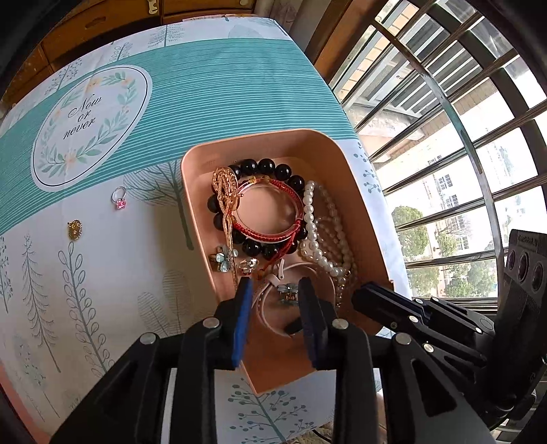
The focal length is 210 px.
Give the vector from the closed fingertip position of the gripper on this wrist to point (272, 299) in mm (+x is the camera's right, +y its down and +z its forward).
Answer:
(0, 21, 35)

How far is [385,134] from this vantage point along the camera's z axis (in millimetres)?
1222

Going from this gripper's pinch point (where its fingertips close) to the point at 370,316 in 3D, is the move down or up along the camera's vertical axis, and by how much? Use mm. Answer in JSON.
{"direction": "down", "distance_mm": 24}

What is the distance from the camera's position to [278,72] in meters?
0.225

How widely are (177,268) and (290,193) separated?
114 millimetres

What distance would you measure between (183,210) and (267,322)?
0.118 meters

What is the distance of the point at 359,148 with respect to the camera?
22.6 cm

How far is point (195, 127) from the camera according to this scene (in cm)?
18.4

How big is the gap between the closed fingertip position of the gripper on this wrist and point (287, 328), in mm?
56

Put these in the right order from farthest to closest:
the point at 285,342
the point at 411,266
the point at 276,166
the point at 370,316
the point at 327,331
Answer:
the point at 411,266, the point at 276,166, the point at 285,342, the point at 370,316, the point at 327,331

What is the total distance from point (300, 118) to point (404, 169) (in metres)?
1.557

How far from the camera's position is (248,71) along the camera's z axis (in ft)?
0.700

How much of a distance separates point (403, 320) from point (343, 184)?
0.398 feet

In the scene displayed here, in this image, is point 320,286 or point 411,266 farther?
point 411,266

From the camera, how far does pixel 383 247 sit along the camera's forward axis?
21.1 centimetres

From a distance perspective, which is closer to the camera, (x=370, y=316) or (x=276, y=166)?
(x=370, y=316)

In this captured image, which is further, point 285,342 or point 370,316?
point 285,342

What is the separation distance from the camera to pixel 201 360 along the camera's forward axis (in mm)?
59

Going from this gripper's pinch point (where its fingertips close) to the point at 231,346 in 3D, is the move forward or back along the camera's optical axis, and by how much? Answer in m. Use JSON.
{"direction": "back", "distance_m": 0.059}

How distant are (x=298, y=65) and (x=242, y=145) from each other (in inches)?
8.23

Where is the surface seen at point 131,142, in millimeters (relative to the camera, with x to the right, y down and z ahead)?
(-142, -91, 164)

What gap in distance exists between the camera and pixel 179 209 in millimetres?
167

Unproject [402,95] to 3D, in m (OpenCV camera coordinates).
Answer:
(0.827, -0.866, 0.933)

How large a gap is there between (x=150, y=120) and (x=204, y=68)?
104mm

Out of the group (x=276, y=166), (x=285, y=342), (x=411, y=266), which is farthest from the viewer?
(x=411, y=266)

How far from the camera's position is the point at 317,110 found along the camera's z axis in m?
0.225

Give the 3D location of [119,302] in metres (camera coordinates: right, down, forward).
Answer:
(-0.132, 0.061, 0.139)
